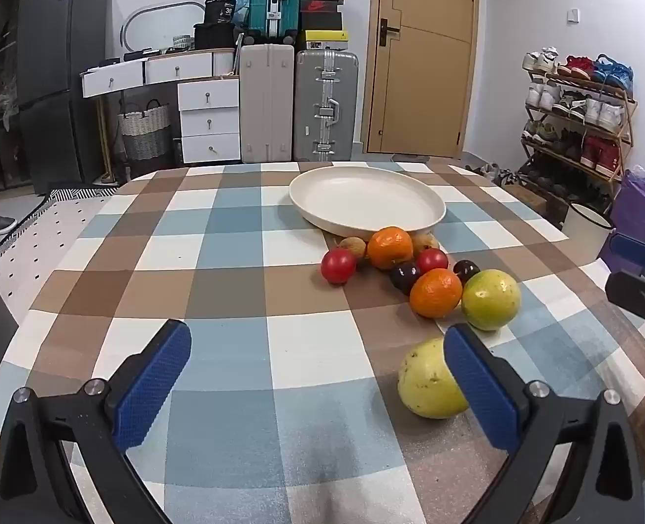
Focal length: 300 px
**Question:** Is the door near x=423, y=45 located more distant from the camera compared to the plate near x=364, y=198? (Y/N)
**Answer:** Y

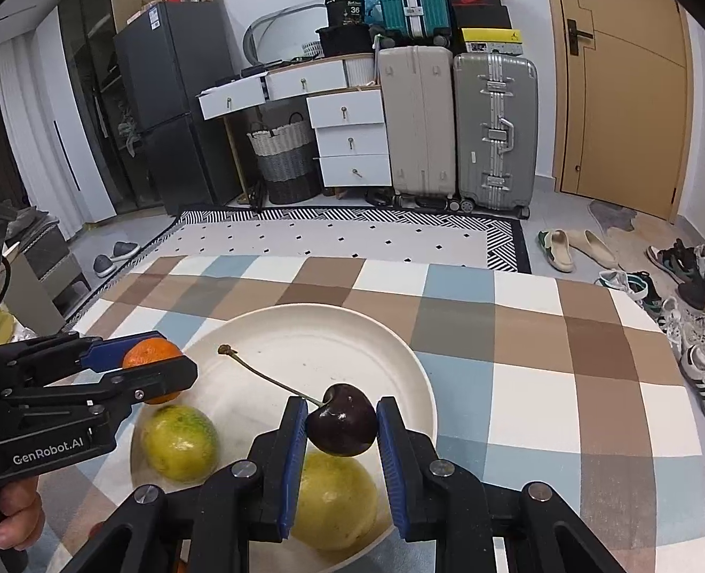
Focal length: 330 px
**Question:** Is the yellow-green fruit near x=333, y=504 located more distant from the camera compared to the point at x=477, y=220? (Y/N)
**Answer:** N

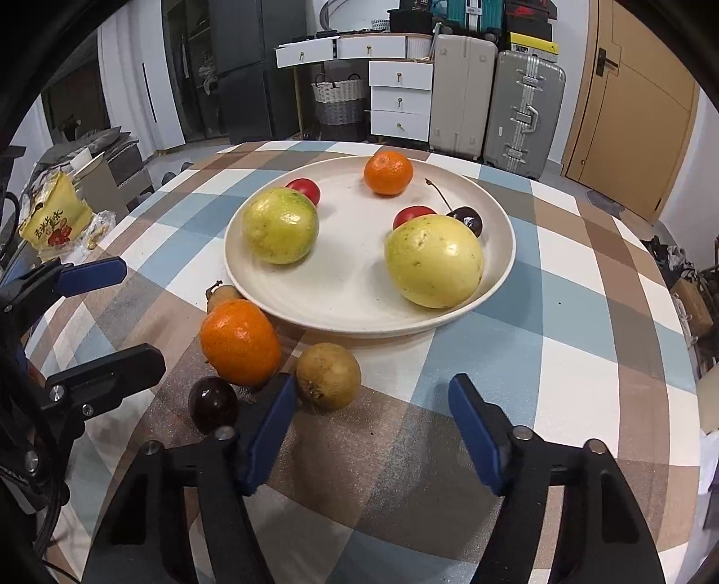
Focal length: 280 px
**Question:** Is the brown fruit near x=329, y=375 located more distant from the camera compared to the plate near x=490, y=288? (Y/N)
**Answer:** N

